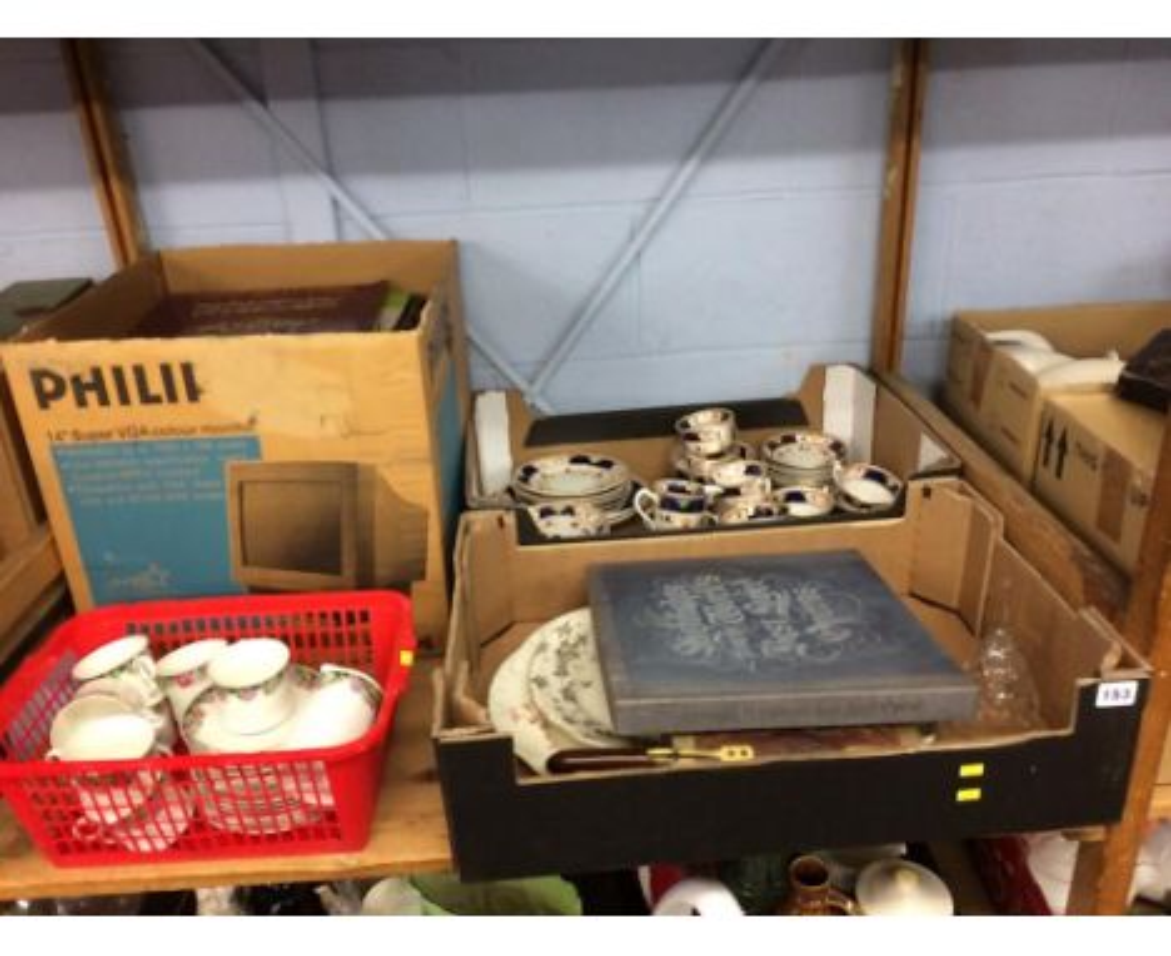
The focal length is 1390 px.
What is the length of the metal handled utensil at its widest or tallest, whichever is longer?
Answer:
~16.0 centimetres
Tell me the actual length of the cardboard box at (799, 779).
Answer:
~55.3 centimetres
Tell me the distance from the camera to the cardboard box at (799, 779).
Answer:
~106.9 centimetres
